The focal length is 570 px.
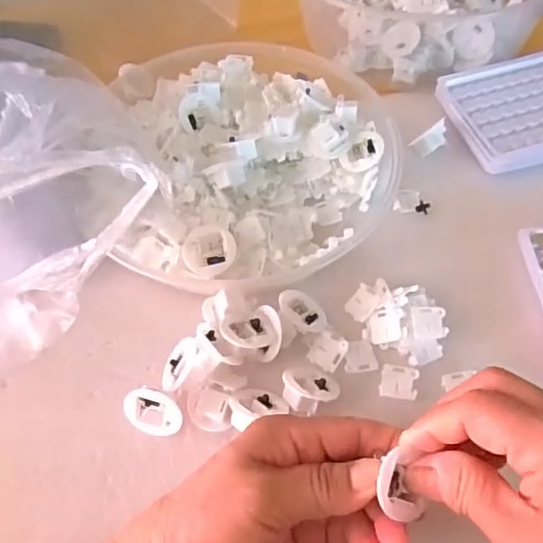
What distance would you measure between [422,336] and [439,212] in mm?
103

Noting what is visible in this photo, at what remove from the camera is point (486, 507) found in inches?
8.71

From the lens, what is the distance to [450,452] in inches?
9.49

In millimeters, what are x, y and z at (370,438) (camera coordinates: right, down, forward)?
(47, 79, 269)

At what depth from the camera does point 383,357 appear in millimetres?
342

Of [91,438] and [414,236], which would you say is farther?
[414,236]

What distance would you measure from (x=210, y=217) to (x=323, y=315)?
99mm

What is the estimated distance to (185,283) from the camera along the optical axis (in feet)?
1.167

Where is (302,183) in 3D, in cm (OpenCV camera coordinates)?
(2.2, -6.4, 41.4)

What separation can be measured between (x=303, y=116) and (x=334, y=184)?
5.5 cm

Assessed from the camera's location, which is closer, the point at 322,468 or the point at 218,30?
the point at 322,468

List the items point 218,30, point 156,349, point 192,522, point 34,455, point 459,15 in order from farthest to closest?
point 218,30, point 459,15, point 156,349, point 34,455, point 192,522

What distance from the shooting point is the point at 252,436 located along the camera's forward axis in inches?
10.36

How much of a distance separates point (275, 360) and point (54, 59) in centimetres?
24.7

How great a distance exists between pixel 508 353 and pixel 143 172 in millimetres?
236

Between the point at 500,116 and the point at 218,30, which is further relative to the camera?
the point at 218,30

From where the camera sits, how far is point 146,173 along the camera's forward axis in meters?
0.253

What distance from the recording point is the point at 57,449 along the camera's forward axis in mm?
318

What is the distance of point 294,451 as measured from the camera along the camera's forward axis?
0.263 metres

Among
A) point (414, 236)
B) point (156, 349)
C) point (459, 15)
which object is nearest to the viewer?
point (156, 349)

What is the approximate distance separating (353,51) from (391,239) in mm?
197

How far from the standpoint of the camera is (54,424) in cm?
32.6

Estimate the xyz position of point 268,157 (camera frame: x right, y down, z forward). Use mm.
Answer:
(-2, -83, 414)
